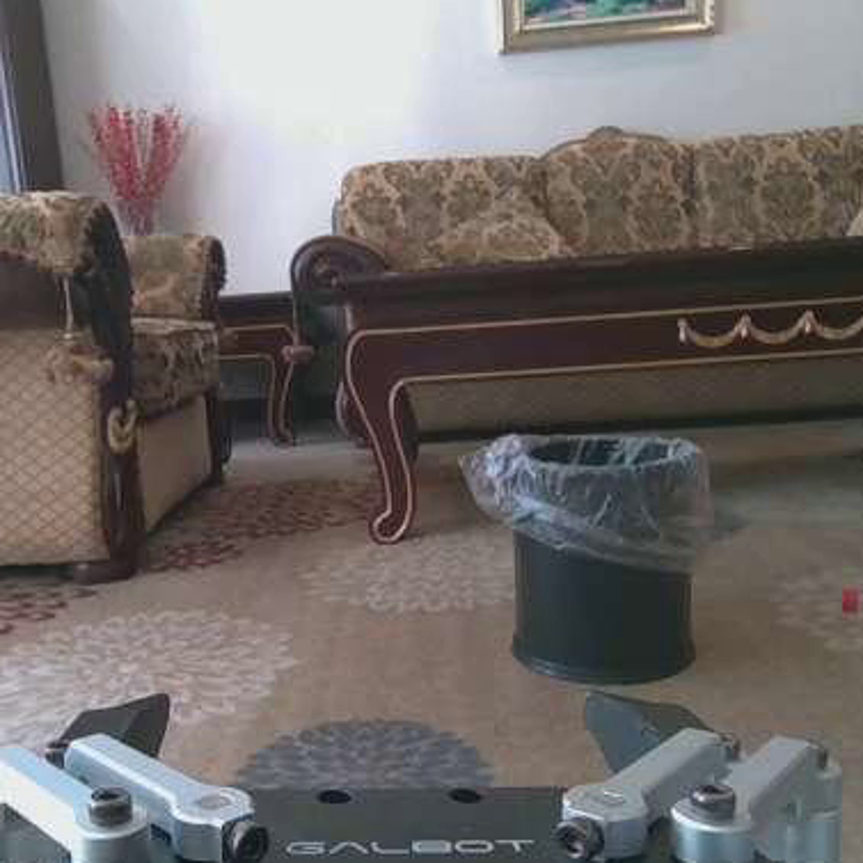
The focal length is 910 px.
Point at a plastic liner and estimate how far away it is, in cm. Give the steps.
Pixel: (628, 502)
Edges: (478, 501), (710, 505)
Apparent size = sqrt((710 - 478)**2 + (505 - 501)**2) = 232 px
Real size ~ 26.9 cm
Depth = focal length * real size / apparent size = 910 * 26.9 / 232 = 105.5 cm
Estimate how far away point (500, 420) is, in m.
2.83
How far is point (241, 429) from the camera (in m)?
3.48
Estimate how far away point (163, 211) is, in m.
3.69
